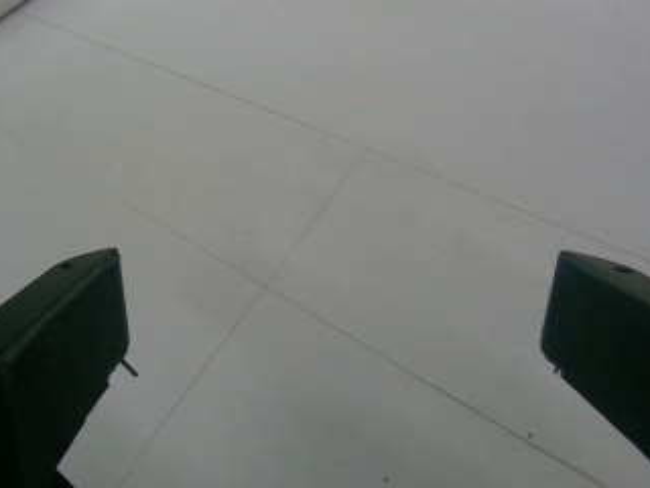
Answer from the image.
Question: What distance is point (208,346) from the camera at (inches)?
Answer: 7.5

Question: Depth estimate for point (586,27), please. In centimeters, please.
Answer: 26.7

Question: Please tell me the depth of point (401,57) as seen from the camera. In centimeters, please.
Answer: 26.9

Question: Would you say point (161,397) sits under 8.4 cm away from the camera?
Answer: no

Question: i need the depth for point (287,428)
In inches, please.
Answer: 6.7

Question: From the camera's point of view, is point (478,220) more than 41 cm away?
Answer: no

